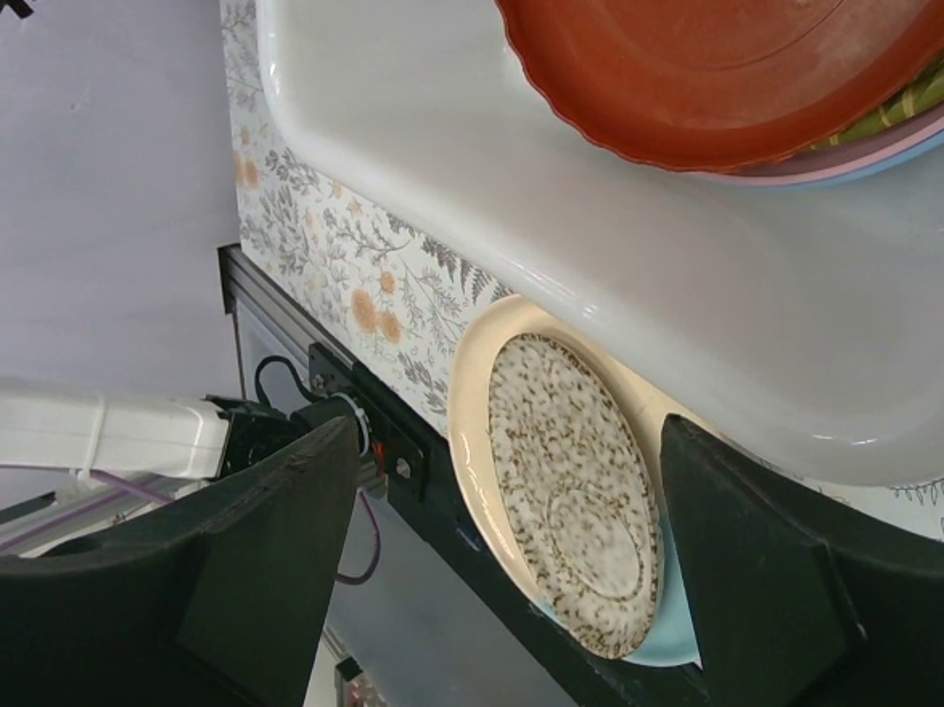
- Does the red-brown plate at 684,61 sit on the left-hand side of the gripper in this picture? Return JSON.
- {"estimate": false}
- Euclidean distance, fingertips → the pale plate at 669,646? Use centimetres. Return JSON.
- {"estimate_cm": 22.6}
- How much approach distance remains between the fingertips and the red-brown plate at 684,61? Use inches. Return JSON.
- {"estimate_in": 5.9}
